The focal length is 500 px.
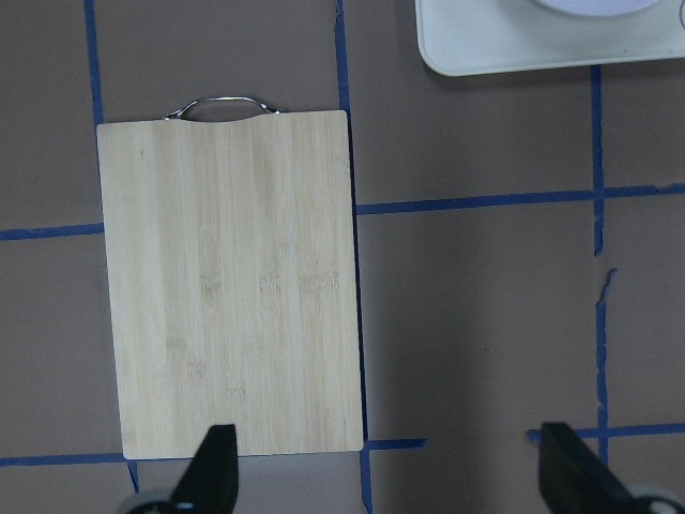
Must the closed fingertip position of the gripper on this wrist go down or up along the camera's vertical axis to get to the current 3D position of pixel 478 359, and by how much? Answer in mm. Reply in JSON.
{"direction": "down", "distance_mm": 42}

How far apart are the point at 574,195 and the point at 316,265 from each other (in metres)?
0.256

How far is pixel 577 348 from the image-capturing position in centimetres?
48.5

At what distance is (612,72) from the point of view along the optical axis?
18.39 inches

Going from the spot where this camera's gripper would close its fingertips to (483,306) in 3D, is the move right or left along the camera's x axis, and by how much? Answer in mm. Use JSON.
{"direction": "right", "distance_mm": 122}

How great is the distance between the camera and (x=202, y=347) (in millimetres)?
490

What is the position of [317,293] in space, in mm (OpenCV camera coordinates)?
(-27, 34, 483)

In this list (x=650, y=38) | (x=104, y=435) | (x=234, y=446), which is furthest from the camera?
(x=104, y=435)

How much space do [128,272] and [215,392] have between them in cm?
14.5

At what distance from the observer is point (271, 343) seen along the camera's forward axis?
1.600 feet

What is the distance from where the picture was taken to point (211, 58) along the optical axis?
18.67 inches

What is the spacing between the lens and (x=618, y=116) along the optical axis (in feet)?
1.540

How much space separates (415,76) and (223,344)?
1.046ft

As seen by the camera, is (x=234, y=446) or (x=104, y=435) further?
(x=104, y=435)

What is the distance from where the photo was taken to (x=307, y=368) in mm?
489

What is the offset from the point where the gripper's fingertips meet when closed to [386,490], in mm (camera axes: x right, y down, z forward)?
(30, 179, 345)

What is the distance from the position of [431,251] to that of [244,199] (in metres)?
0.188

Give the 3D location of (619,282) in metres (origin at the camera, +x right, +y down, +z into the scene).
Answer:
(0.264, 0.022, 0.478)

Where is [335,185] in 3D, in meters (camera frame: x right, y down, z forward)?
(-0.009, -0.070, 0.474)

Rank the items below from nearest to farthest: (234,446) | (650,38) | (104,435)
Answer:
(234,446)
(650,38)
(104,435)

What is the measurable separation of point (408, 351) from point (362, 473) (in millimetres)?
134

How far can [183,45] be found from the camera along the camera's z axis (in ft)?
1.554

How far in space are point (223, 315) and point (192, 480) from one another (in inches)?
14.98

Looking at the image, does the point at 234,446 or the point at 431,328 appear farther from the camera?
the point at 431,328

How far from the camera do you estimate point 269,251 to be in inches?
18.91

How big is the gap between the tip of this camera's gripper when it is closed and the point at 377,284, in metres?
0.330

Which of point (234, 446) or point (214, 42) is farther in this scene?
point (214, 42)
